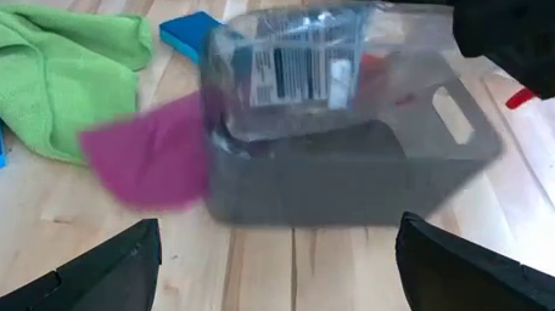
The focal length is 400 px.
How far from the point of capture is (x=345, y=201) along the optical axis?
10.43 inches

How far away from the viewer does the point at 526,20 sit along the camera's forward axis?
0.210 m

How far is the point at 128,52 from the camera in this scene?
0.380m

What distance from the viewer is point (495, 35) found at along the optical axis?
217 mm

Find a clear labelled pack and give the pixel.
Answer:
[289,63]

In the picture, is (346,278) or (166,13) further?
(166,13)

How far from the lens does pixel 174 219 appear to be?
27.6 cm

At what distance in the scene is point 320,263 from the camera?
0.899ft

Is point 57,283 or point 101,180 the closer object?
point 57,283

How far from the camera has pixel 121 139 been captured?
1.012 feet

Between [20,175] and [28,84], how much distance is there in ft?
0.281

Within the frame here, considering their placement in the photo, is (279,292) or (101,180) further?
(101,180)

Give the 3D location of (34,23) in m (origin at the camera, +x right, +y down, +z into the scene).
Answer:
(-0.232, -0.126, 0.365)

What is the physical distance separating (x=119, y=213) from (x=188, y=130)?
0.302 feet

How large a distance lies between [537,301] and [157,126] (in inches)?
11.80

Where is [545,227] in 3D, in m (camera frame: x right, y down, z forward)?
(0.217, 0.059, 0.334)

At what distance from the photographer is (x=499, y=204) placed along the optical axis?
13.55 inches

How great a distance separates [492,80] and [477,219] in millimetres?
230
